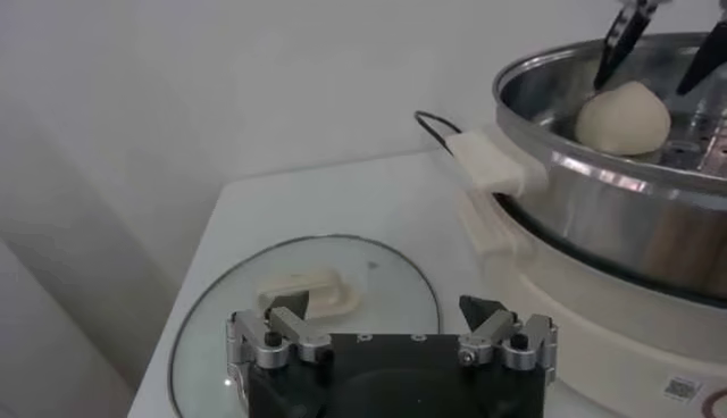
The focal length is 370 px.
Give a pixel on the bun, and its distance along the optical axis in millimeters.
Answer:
[624,117], 317 millimeters

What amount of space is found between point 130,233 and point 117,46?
1.107 feet

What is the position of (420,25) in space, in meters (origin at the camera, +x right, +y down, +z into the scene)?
(0.084, -0.280, 0.563)

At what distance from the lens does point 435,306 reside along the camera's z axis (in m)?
0.39

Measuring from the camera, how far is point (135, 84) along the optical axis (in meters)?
0.56

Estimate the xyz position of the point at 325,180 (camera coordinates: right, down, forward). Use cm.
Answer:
(-6.7, -5.1, 63.1)

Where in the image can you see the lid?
(308, 312)

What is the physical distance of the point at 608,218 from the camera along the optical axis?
0.21 metres

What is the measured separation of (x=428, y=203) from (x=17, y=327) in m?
0.63

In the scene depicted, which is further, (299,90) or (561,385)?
(299,90)

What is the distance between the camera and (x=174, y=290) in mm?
787

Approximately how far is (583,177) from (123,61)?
615mm

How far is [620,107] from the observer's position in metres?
0.32

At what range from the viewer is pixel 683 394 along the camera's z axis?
0.790 ft

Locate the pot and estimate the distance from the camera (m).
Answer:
[613,217], 0.206 m

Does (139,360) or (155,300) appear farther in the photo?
(139,360)

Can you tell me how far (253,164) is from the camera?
0.65 meters

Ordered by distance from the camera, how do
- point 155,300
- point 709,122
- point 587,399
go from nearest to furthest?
point 587,399 < point 709,122 < point 155,300

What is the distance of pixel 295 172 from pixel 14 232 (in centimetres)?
52.1

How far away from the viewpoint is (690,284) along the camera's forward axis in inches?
7.71
